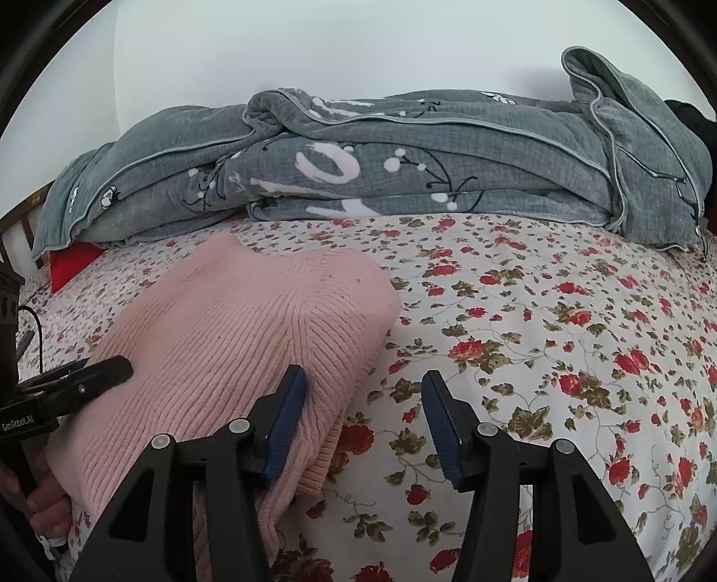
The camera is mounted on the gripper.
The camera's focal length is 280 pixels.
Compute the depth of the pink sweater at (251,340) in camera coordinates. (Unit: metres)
About 0.135 metres
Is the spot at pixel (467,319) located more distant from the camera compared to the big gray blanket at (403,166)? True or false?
False
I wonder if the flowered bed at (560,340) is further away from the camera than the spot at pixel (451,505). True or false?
True
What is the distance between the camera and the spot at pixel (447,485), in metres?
About 0.093 metres
